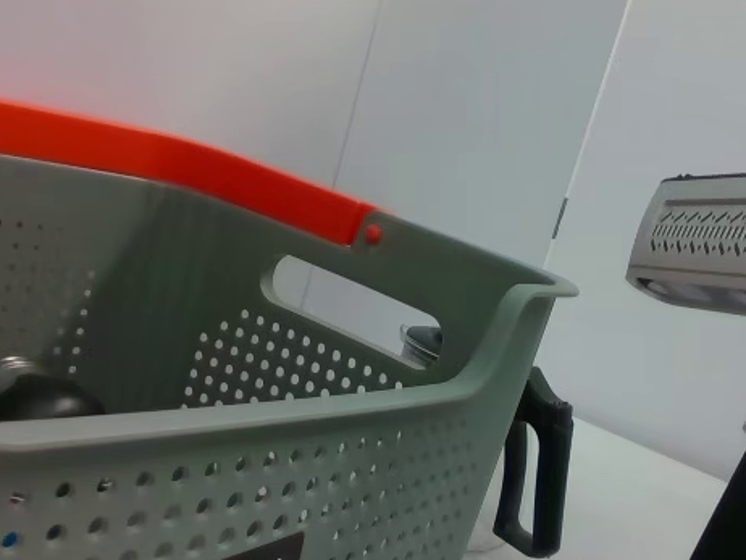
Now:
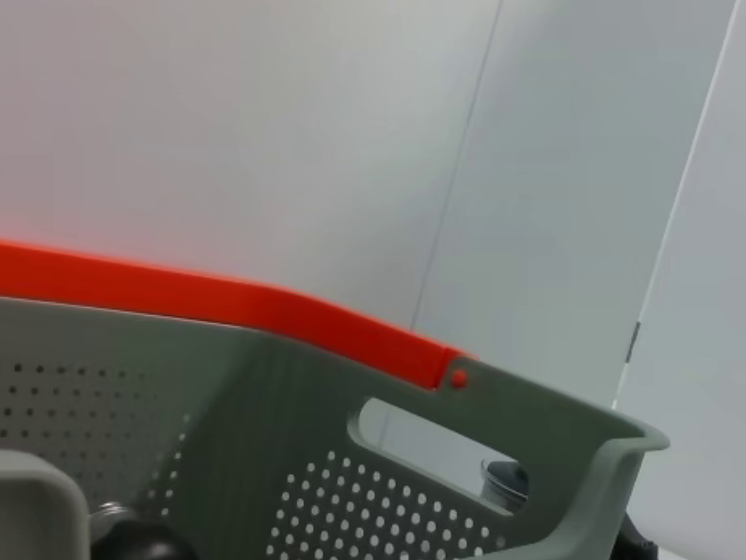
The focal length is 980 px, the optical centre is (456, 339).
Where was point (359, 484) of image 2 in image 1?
[273, 343]
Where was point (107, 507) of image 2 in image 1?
[10, 361]
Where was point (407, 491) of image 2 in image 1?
[322, 348]
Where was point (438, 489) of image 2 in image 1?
[352, 346]
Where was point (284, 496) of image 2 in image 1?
[198, 355]
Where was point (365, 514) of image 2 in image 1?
[280, 371]
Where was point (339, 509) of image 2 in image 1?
[254, 367]
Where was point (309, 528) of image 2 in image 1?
[223, 387]
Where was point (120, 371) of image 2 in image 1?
[17, 221]
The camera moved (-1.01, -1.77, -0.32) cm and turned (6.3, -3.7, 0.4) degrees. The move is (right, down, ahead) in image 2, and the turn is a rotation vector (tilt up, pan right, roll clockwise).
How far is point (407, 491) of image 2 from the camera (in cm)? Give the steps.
In image 1: (322, 348)
Lens distortion: small
Without the rotation = (322, 348) rotated by (-6.3, 3.7, -0.4) degrees = (386, 457)
Disparity in y = 457 - 491 = -34 px
Pixels from centre = 457 - 339 = 118 px
Depth = (focal length * move down - pixels from centre * move ahead) / disparity = (980 * (-1.77) - 118 * (-0.32)) / (-34) = (-1734.6 - (-37.76)) / (-34) = -1696.84 / (-34) = 49.9 cm
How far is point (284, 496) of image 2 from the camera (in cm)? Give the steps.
In image 1: (198, 355)
Lens distortion: small
Without the rotation = (198, 355) rotated by (-6.3, 3.7, -0.4) degrees = (263, 464)
Disparity in y = 464 - 496 = -32 px
Pixels from centre = 464 - 339 = 125 px
Depth = (focal length * move down - pixels from centre * move ahead) / disparity = (980 * (-1.77) - 125 * (-0.32)) / (-32) = (-1734.6 - (-40)) / (-32) = -1694.6 / (-32) = 53.0 cm
